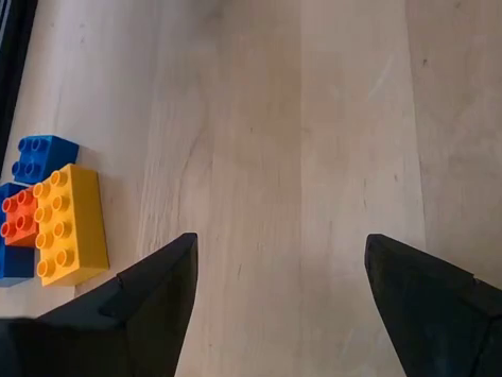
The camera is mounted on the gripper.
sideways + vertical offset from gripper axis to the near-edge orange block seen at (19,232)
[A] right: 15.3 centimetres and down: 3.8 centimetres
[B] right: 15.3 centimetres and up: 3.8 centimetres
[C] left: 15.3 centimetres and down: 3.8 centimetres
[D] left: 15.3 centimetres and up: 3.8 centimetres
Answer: C
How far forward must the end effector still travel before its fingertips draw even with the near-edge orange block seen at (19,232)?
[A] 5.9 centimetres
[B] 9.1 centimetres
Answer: B
